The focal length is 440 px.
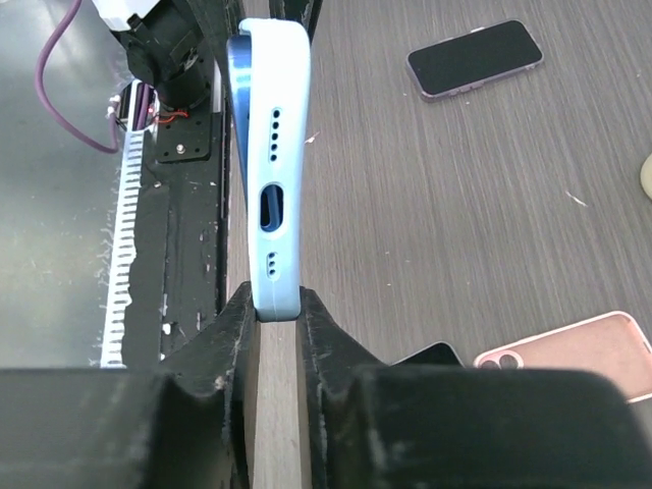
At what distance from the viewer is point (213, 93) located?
563 mm

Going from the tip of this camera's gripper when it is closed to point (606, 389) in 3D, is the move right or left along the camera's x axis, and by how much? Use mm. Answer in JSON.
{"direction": "right", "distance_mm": 38}

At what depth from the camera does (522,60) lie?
537 millimetres

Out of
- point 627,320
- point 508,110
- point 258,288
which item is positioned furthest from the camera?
point 508,110

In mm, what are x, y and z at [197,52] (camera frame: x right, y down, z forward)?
(-157, -234, 523)

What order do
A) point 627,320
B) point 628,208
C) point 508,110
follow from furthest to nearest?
point 508,110 > point 628,208 > point 627,320

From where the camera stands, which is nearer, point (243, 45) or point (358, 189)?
point (243, 45)

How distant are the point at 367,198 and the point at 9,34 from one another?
0.621 metres

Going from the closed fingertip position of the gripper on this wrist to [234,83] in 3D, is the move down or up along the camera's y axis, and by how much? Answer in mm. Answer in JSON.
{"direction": "up", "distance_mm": 50}

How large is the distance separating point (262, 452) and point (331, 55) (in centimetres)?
47.7

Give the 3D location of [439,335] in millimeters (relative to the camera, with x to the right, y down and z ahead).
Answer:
(110, 89, 442)

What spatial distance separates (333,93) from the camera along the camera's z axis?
0.553m

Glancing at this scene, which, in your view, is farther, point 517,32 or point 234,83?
point 517,32

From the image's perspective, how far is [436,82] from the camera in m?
0.537

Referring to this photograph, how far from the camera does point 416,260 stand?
1.543ft

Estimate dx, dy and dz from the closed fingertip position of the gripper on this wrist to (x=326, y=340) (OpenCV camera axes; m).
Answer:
(0.016, 0.003, -0.054)

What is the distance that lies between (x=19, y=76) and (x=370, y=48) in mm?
509

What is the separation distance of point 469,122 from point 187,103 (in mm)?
339

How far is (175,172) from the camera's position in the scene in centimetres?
52.7

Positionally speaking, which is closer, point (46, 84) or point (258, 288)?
point (258, 288)

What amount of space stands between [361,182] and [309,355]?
16.98 inches

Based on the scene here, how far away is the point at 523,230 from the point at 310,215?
0.223 metres

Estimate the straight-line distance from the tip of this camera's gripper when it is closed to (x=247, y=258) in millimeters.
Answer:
346

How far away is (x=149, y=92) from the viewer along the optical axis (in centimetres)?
57.7

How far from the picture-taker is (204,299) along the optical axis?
18.59 inches

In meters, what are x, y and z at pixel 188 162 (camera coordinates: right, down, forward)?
(-0.170, -0.101, 0.532)

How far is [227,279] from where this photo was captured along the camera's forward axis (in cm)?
47.9
